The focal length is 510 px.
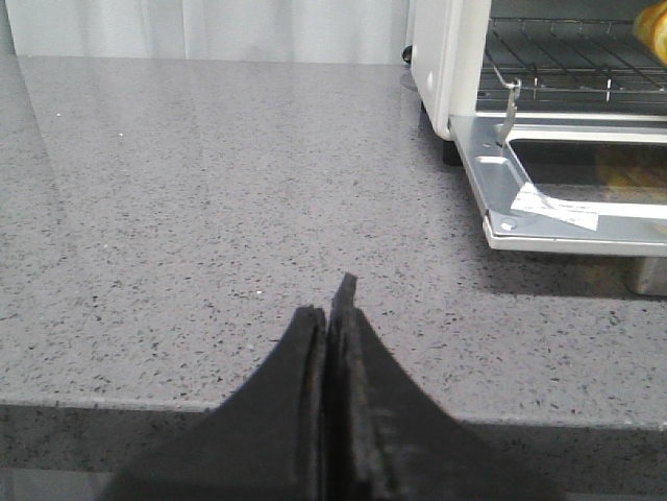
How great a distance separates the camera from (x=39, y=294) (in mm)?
245

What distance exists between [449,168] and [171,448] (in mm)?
349

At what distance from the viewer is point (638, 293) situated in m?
0.246

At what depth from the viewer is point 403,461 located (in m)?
0.061

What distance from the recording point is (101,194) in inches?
13.52

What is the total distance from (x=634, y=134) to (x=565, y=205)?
135mm

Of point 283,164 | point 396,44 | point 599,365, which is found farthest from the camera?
point 396,44

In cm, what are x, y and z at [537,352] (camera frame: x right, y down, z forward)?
(8.3, 5.1, 21.2)

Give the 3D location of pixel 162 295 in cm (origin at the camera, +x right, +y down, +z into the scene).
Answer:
(-8.2, 3.3, 24.4)

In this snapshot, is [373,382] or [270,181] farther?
[270,181]

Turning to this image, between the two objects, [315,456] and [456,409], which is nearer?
[315,456]

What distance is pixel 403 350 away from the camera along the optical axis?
212 millimetres

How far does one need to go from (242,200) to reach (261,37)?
463 mm

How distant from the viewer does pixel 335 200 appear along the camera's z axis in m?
0.338

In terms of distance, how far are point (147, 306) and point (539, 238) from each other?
18.0 cm

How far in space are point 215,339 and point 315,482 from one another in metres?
0.162

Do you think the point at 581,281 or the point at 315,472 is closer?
the point at 315,472

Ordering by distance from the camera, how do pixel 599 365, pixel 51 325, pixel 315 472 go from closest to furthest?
1. pixel 315 472
2. pixel 599 365
3. pixel 51 325

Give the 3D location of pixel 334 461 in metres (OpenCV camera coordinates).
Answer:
(0.000, 0.040, 0.087)

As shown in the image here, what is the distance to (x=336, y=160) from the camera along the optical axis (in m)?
0.402

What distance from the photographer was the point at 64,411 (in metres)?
0.188

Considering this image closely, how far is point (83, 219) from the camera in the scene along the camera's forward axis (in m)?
0.312

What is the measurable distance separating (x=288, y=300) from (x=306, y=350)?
0.147 m
